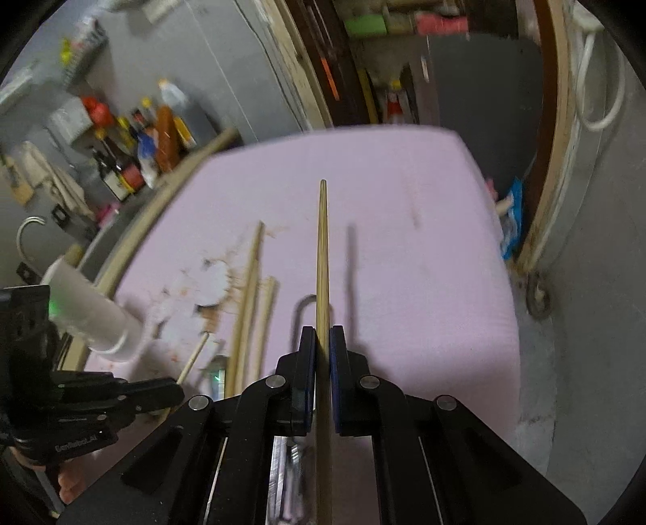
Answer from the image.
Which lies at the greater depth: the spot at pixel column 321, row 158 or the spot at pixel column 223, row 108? the spot at pixel column 223, row 108
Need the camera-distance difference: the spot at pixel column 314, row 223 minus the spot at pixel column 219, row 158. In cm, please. approximately -19.9 cm
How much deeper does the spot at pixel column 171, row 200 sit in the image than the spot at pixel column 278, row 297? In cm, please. approximately 24.9 cm
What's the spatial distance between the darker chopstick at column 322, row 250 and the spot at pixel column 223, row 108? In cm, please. approximately 65.9 cm
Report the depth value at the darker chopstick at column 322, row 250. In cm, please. approximately 15.2 cm
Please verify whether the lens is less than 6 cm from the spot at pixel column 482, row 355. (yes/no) no
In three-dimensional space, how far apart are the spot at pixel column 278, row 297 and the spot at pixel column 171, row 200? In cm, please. approximately 41.1 cm
